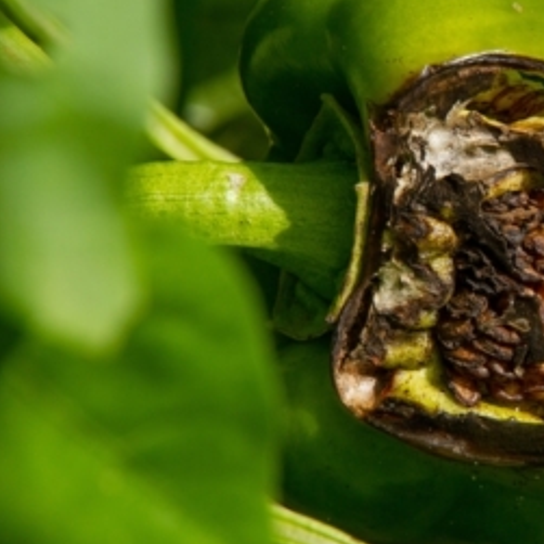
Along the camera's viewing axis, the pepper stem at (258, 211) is 10.3 inches out.
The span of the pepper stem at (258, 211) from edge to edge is 0.4 inches.
